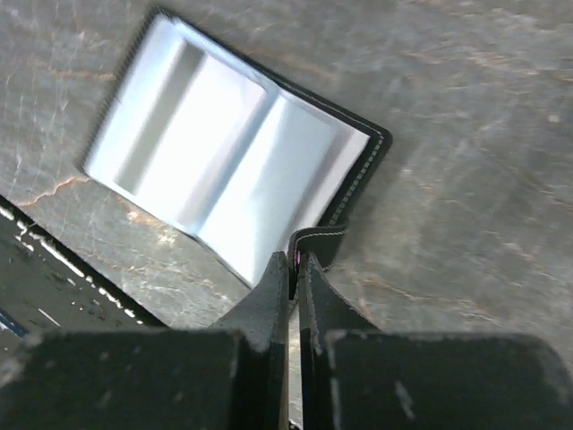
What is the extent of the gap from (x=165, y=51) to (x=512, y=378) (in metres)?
0.23

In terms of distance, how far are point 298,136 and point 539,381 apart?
0.608ft

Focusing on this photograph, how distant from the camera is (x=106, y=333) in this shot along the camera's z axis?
0.04 m

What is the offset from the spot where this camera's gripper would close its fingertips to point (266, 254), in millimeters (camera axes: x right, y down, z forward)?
(-15, 5, 71)

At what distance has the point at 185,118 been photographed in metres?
0.22

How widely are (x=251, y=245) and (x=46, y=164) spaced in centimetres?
13.4

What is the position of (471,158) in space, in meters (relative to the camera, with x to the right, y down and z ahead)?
(0.097, -0.030, 0.198)

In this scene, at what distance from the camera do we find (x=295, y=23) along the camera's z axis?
0.20 metres

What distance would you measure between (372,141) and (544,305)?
0.421 ft

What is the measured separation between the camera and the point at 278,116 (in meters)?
0.21

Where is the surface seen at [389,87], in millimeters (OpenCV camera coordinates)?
(54, -67, 200)

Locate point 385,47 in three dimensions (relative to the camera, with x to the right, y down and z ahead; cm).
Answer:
(5.1, -8.7, 19.8)

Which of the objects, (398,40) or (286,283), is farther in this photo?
(398,40)

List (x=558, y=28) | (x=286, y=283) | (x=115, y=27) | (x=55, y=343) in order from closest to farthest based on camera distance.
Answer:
(x=55, y=343), (x=286, y=283), (x=558, y=28), (x=115, y=27)

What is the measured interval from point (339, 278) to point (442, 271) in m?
0.06

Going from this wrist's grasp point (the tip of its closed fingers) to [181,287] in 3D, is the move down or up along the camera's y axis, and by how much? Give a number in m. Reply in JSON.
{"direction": "down", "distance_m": 0.026}

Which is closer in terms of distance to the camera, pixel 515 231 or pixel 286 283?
pixel 286 283

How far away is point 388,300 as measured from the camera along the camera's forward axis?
0.21 meters

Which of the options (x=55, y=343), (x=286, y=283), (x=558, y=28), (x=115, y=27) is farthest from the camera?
(x=115, y=27)

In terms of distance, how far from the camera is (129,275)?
238 mm

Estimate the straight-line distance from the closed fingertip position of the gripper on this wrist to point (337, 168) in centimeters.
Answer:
7.4

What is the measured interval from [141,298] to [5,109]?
139 mm

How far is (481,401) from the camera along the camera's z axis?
0.03 m

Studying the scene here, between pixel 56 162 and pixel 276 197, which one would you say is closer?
pixel 276 197

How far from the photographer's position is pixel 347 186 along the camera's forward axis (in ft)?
0.68

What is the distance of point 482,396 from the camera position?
3.0cm

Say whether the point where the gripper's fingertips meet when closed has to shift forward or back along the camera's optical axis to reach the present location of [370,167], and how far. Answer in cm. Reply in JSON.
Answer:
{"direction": "forward", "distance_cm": 5.6}
